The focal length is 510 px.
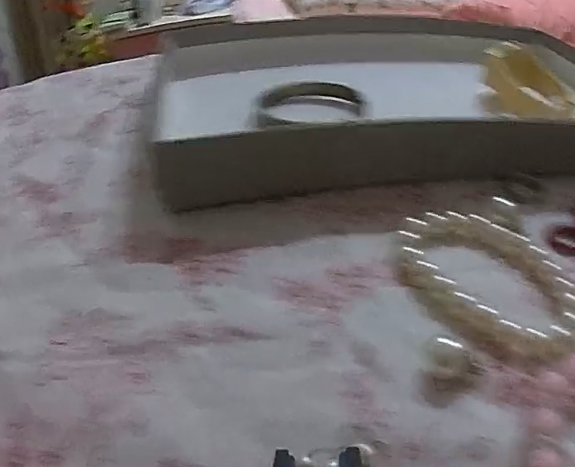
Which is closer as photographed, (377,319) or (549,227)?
(377,319)

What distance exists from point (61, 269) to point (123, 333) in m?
0.052

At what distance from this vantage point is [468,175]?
9.26 inches

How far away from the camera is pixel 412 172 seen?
0.751 ft

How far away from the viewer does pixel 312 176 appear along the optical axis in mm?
221

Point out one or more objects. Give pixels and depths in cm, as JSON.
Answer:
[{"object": "loose pearl earring", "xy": [446, 356], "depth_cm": 14.9}]

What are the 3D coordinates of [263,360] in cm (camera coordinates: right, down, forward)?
(-0.8, 3.9, 15.3)

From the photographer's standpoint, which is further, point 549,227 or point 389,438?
point 549,227

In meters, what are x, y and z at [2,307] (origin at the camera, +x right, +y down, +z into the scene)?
(-0.113, 0.024, 0.178)

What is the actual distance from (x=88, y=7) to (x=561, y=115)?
2.034 m

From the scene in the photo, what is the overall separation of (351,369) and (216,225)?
9.1cm

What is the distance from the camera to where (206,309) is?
17.2 centimetres

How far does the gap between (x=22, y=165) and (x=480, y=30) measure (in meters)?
0.368

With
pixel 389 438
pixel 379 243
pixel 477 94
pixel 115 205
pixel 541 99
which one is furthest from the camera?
pixel 477 94

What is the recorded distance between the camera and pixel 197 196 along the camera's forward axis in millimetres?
216

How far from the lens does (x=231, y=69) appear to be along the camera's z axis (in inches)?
14.50

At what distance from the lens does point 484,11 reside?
1259 mm

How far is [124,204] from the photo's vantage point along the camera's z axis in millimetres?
229
